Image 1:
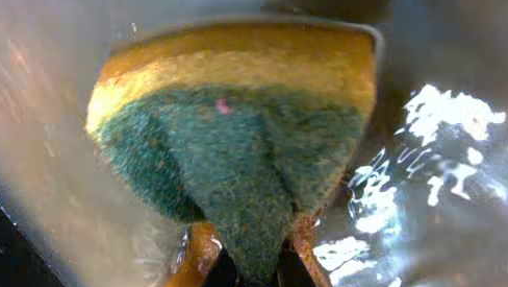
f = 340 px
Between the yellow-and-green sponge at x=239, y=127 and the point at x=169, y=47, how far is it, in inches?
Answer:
1.0 inches
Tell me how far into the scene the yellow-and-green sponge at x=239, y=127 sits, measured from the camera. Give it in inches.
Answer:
2.7 inches
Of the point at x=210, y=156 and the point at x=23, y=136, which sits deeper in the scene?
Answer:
the point at x=23, y=136
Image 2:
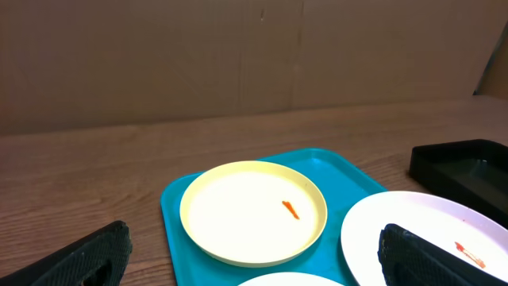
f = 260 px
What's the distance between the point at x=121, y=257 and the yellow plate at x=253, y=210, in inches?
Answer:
10.3 inches
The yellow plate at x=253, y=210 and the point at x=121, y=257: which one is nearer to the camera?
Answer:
the point at x=121, y=257
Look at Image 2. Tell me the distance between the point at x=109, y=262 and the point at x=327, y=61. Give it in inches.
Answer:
25.8 inches
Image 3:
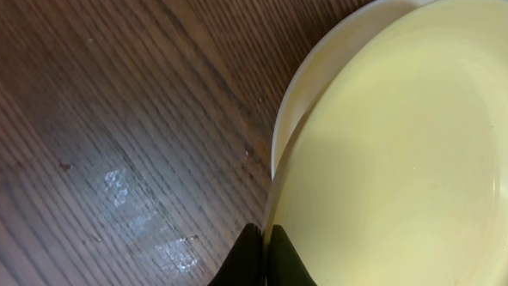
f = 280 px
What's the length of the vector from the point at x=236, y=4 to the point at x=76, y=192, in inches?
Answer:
6.1 inches
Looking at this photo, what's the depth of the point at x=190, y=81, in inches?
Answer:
6.7 inches
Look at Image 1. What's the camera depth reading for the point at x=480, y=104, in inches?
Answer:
3.0 inches
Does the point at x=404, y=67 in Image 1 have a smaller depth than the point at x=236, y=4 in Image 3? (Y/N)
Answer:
Y
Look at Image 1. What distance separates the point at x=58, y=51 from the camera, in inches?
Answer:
3.2 inches
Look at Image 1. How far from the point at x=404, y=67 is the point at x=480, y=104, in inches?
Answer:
0.8 inches
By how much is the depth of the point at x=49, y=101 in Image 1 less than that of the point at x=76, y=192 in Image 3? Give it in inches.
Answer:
3.7 inches
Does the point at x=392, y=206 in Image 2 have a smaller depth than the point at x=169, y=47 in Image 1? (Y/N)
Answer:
N
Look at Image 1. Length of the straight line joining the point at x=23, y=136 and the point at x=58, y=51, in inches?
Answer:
1.2 inches
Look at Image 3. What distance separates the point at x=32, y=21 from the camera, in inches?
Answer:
6.4 inches
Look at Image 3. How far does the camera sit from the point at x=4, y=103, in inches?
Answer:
6.8 inches
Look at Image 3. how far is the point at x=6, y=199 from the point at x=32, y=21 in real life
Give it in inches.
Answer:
4.5 inches
